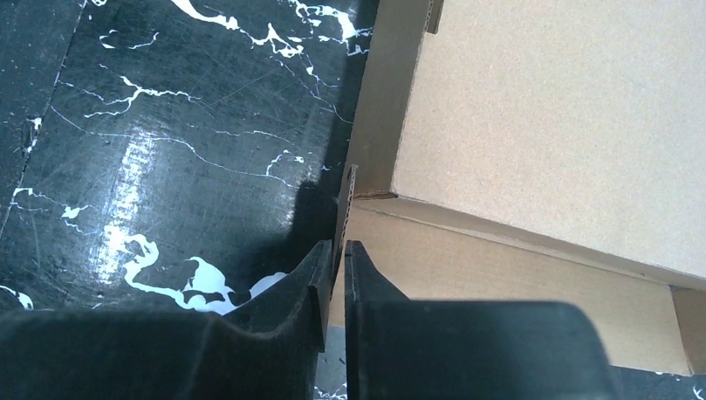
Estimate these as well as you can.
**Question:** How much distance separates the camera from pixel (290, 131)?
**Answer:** Depth: 18.4 cm.

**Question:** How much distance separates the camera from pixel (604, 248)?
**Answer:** Depth: 16.2 cm.

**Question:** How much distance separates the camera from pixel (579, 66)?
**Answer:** Depth: 16.0 cm.

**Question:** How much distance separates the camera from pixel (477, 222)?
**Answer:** Depth: 15.6 cm.

